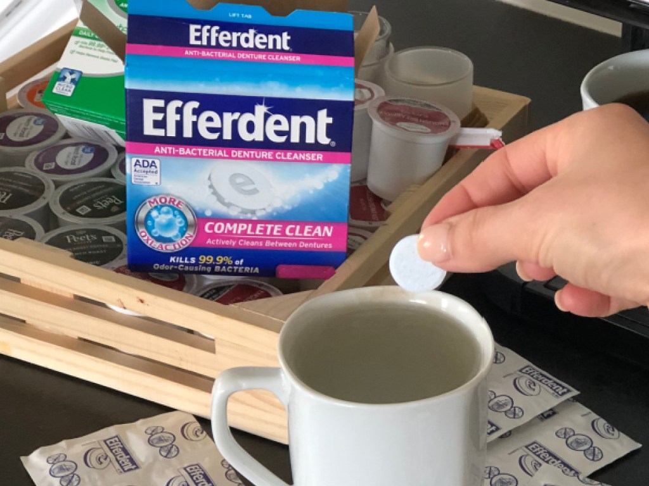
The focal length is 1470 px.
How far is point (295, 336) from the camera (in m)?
0.568
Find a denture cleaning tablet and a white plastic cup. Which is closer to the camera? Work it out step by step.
Denture cleaning tablet: at (413, 267), depth ≈ 58.3 cm
White plastic cup: at (406, 143), depth ≈ 72.4 cm
Compare the depths: 58.3 < 72.4
Closer: denture cleaning tablet
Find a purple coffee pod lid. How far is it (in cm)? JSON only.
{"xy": [73, 160], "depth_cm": 76.5}
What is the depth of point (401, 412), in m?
0.528
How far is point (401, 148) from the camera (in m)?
0.727
